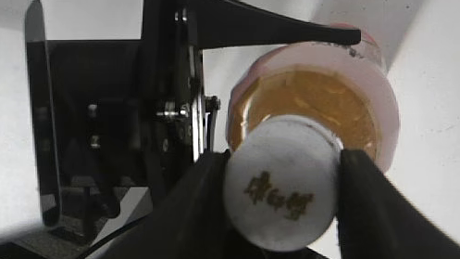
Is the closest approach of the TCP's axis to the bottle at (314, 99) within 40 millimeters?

Yes.

